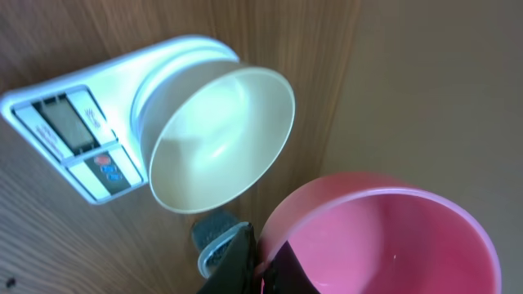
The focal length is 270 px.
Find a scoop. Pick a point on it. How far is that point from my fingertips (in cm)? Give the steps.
Where the fingertips would meet: at (259, 241), depth: about 9.5 cm
Scoop: at (384, 237), depth: about 10.7 cm
Ahead = object depth - fingertip depth = 10.7 - 9.5 = 1.2 cm
Right of the fingertips: about 5.1 cm
Down from the fingertips: about 0.3 cm
Straight-line distance = sqrt(ahead^2 + right^2 + down^2) = sqrt(1.2^2 + 5.1^2 + 0.3^2) = 5.2 cm
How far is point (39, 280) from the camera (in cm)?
33.9
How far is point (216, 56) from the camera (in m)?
0.253
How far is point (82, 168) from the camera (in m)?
0.266
